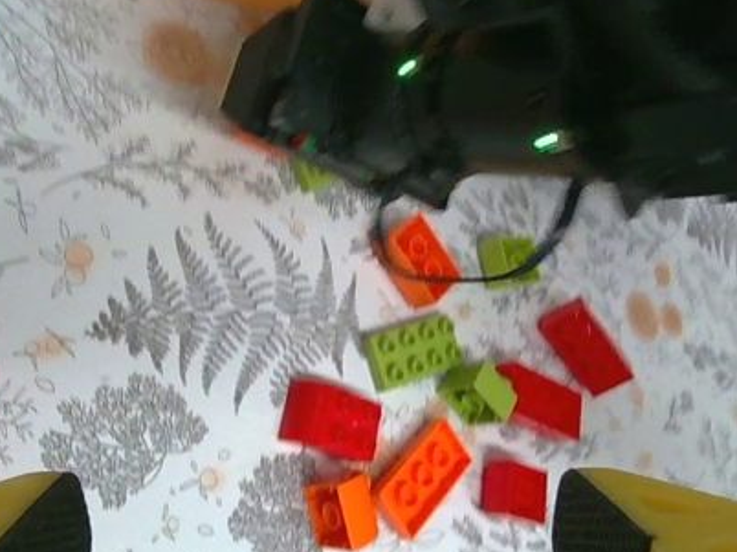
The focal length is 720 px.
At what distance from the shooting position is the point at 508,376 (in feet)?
1.458

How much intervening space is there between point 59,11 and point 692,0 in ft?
0.944

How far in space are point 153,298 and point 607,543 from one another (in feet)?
0.947

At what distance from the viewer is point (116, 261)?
0.332 metres

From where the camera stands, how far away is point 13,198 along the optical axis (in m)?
0.309

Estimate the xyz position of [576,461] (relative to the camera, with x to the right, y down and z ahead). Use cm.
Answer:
(13.7, 12.3, 49.4)

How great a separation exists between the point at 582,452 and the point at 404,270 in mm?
193

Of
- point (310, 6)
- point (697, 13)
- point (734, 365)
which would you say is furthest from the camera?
point (734, 365)

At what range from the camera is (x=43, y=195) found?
31.7 centimetres

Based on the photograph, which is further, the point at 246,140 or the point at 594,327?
the point at 594,327

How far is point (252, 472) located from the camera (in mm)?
350

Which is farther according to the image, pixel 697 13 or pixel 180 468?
pixel 180 468

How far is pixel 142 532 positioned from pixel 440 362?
191 mm

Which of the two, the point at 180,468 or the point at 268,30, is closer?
the point at 268,30

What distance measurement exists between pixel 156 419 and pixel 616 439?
1.117ft

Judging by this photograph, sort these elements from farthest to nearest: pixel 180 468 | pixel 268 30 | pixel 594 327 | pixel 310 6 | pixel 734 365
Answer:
pixel 734 365
pixel 594 327
pixel 180 468
pixel 268 30
pixel 310 6

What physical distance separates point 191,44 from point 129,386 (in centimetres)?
19.1

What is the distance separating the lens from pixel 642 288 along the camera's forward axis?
59.1 centimetres

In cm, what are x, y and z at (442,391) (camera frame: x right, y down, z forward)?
(4.3, 6.8, 43.0)

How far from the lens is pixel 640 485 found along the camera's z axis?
0.284 feet

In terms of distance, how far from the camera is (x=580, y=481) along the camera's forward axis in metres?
0.089

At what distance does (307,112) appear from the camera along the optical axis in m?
0.272

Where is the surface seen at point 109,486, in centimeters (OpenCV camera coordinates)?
(-11.4, 9.2, 30.7)
